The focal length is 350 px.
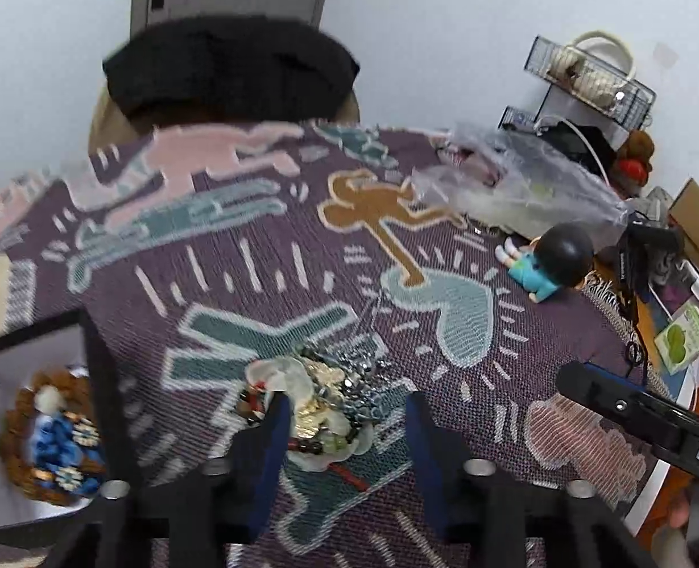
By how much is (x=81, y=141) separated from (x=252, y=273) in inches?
62.25

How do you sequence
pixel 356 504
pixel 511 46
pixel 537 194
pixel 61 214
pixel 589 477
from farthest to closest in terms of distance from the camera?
pixel 511 46 → pixel 537 194 → pixel 61 214 → pixel 589 477 → pixel 356 504

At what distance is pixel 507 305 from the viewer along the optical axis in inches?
12.52

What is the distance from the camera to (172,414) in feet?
0.606

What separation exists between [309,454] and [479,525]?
144 millimetres

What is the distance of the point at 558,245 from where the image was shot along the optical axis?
0.291m

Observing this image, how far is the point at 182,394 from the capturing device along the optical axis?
0.642ft

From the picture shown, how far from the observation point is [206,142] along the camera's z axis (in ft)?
1.272

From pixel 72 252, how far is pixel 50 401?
16.7 centimetres

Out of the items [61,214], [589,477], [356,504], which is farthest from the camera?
[61,214]

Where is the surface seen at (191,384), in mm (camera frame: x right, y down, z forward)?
(-102, 63, 202)

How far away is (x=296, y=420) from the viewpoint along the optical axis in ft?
0.628

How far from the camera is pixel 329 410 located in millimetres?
197

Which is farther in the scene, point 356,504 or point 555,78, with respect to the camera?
point 555,78

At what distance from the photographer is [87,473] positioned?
0.414 feet

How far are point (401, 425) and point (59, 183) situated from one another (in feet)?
1.470

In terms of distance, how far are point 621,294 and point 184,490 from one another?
48.8 cm

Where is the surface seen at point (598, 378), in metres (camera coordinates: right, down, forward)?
(0.120, 0.043, 0.133)

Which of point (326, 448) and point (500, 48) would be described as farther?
point (500, 48)

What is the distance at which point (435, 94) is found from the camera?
0.998 meters

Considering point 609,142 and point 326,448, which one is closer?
point 326,448

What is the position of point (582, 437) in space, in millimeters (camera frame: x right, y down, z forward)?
(199, 126, 228)

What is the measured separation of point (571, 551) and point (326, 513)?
152mm
